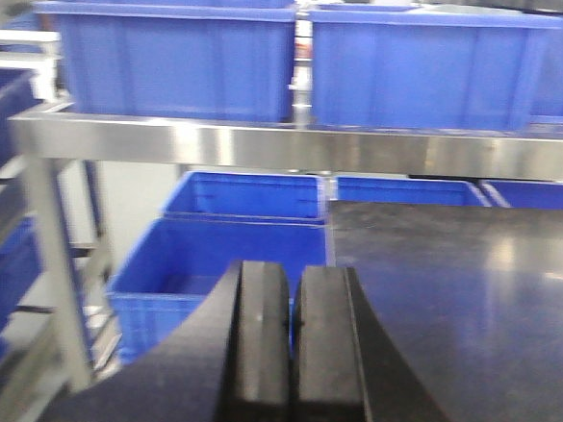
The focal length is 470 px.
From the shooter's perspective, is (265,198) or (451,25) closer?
(451,25)

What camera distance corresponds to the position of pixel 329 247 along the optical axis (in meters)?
0.56

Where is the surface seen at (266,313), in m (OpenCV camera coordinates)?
(-0.003, 0.022, 0.102)

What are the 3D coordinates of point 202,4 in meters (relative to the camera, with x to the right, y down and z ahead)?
(-0.108, -0.283, 0.641)

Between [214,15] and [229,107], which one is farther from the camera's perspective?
[229,107]

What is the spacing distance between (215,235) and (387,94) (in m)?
0.64

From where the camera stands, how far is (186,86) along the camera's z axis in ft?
2.27

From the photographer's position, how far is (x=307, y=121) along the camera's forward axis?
720 mm

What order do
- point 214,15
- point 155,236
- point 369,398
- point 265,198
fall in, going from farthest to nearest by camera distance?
point 265,198 → point 155,236 → point 214,15 → point 369,398

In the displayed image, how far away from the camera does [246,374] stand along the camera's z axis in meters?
0.09

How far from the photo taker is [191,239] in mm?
1213

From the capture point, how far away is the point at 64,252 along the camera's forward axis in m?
0.80

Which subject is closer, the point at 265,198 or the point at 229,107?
the point at 229,107

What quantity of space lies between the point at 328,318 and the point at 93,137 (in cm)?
65.8

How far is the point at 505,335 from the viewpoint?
42.9cm

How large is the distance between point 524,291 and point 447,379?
172 mm

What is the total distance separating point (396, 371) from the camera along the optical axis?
0.268 feet

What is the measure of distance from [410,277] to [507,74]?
36.6cm

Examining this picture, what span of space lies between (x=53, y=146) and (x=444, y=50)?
0.57 meters

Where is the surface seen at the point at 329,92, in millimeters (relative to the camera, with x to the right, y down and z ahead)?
(72, -177, 704)

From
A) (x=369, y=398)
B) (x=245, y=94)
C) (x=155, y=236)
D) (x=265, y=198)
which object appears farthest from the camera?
(x=265, y=198)

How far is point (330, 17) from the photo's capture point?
0.64m

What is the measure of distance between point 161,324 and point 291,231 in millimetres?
383
